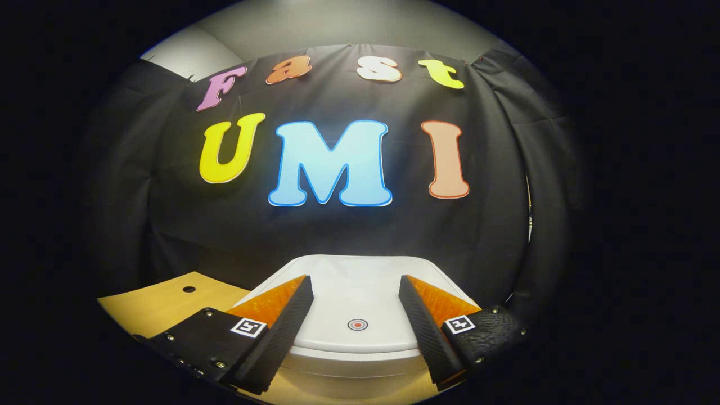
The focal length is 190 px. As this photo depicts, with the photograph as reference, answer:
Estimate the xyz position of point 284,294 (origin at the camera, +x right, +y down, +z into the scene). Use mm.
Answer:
(-57, 78, 116)

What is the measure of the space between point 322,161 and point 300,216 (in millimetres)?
196

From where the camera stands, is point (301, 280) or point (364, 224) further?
point (364, 224)

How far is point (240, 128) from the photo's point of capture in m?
0.522

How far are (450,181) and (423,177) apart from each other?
98mm

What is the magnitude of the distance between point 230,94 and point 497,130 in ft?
3.957

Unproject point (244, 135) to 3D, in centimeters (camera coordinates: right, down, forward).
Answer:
(-41.5, -29.6, 52.0)

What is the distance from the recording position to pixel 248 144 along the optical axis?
20.42 inches

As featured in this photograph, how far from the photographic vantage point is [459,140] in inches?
20.78

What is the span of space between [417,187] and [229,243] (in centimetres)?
66.7

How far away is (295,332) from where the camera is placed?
9.0 centimetres

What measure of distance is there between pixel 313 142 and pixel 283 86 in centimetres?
38.1

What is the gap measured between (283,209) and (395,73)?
2.482 feet

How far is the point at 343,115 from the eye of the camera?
0.529 meters

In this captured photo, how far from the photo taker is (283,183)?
0.505m

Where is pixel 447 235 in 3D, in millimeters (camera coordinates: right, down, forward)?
(290, 105, 519)

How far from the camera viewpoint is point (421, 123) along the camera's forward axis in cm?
52.9

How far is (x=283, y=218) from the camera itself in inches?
20.06

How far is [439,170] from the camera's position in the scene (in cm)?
52.1

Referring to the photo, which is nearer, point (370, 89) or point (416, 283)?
point (416, 283)
